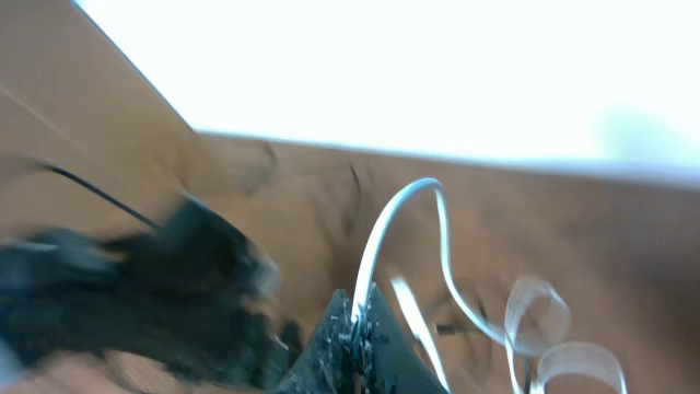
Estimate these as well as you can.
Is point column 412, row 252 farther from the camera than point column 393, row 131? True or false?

false

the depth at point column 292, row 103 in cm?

68 cm

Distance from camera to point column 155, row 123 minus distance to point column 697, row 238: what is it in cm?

49 cm

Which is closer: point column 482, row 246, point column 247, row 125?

point column 482, row 246

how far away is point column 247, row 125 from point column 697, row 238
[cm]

79 cm

